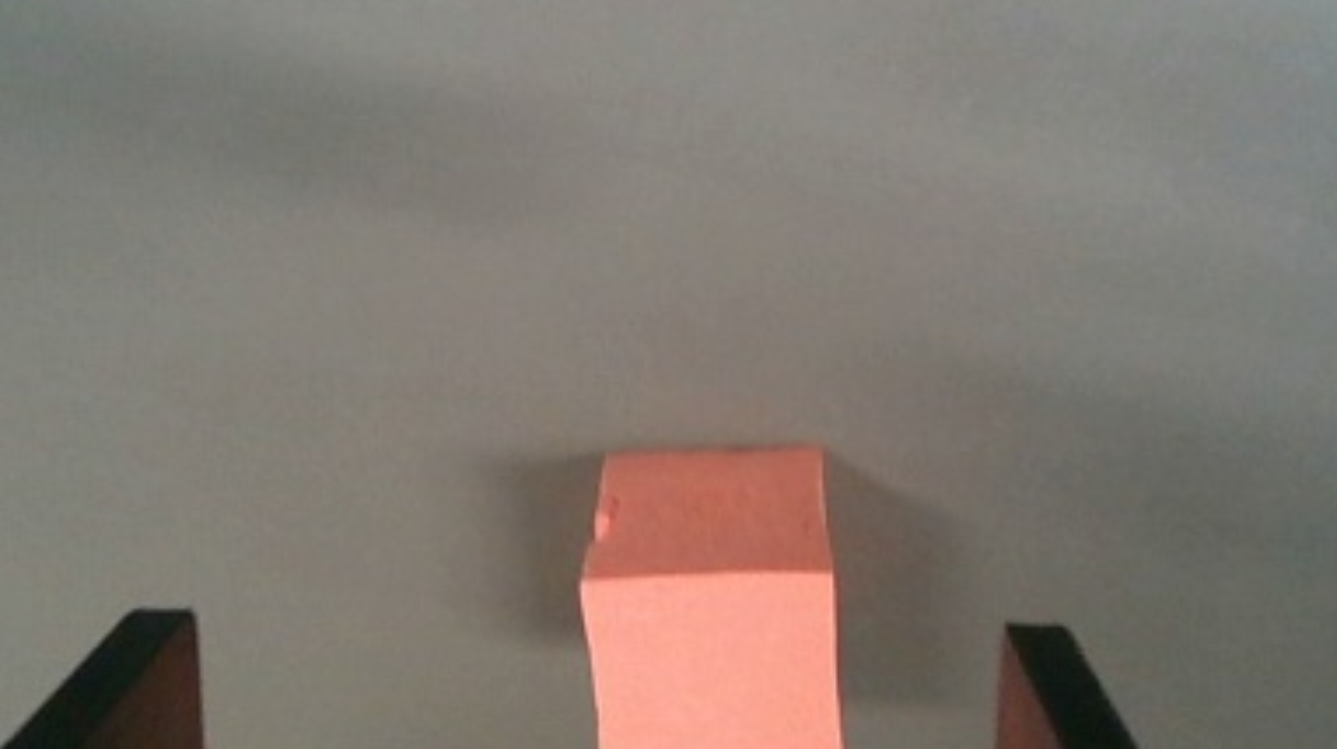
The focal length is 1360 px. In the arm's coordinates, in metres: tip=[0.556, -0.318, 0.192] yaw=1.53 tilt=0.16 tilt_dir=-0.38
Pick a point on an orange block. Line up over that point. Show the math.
Orange block: at (719, 614)
Where the gripper would land: (688, 244)
Gap right in the picture ≈ 0.009 m
Gap up in the picture ≈ -0.072 m
Picture right, in the arm's axes = (cos(yaw), sin(yaw)) = (cos(1.53), sin(1.53)) = (0.041, 0.999)
Picture up, in the arm's axes = (-sin(yaw), cos(yaw)) = (-0.999, 0.041)
Move = gap right × picture right + gap up × picture up = 0.009 × (0.041, 0.999) + (-0.072) × (-0.999, 0.041) = (0.072, 0.006) m
Target = tip + move = (0.556, -0.318) + (0.072, 0.006) = (0.628, -0.312) m
Length of the move = √(0.072² + 0.006²) = 0.072 m
Lined up before the move (within 0.02 m)? 0.072 ≥ 0.02, so no
